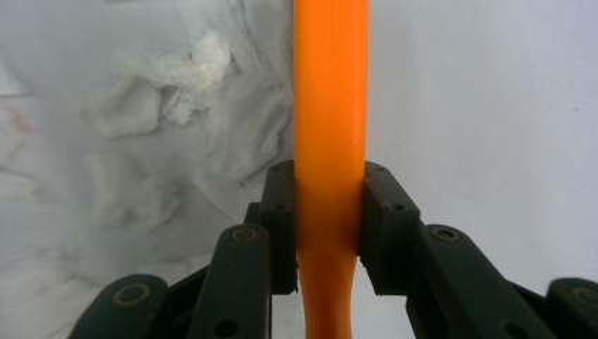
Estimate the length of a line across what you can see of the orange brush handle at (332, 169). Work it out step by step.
Actual span: about 2.1 cm
Edges: (295, 169), (363, 169)
Span in the image = 363 - 295 = 68 px
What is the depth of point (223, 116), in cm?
15.3
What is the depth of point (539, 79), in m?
0.176
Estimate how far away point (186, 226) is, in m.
0.156
